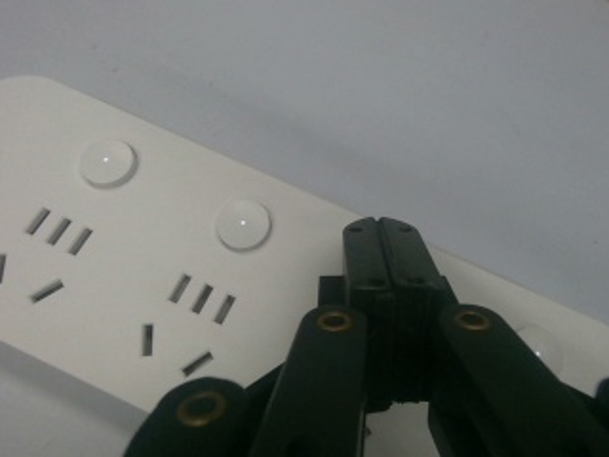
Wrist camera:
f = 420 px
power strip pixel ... (120, 258)
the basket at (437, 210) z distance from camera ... no basket in this image
